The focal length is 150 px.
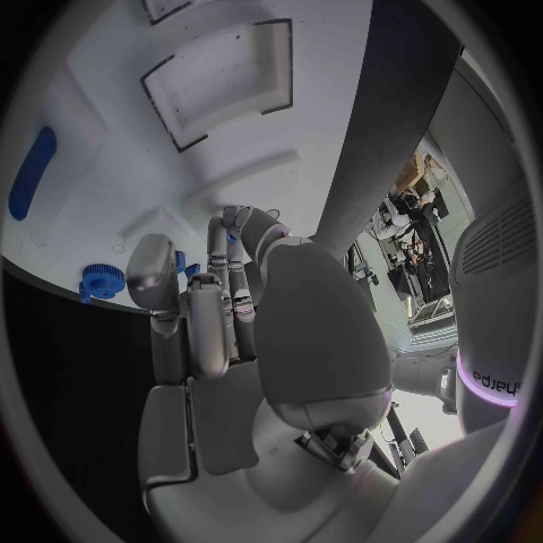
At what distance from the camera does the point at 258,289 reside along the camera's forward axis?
450mm

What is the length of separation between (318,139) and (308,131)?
1.5 cm

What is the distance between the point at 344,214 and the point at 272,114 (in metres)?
0.226

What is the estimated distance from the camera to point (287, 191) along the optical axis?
0.484 ft

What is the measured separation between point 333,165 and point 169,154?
15.4cm

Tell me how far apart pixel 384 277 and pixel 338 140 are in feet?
11.904

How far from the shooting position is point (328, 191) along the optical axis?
0.178 m

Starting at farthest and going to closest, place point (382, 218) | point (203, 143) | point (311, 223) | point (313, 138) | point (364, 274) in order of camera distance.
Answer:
point (382, 218), point (364, 274), point (311, 223), point (313, 138), point (203, 143)

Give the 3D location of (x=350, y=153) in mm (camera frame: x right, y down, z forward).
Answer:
(93, -107, 137)

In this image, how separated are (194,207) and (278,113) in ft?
0.300

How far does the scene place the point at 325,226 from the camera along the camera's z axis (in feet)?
0.906

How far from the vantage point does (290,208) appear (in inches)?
6.90

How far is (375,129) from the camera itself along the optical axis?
4.43 inches

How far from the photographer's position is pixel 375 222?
2206mm

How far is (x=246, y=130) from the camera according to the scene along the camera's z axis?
0.088 meters

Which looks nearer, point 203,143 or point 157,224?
point 203,143

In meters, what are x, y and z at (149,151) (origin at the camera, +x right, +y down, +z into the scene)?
(-0.077, -0.063, 0.069)

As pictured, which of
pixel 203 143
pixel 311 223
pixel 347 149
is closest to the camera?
pixel 203 143

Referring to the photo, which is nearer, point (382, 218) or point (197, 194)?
point (197, 194)

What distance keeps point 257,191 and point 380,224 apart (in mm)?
2896

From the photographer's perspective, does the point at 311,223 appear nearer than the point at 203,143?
No

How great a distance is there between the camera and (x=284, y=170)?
0.122m

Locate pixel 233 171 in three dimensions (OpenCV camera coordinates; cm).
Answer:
(-2.8, -6.5, 11.1)
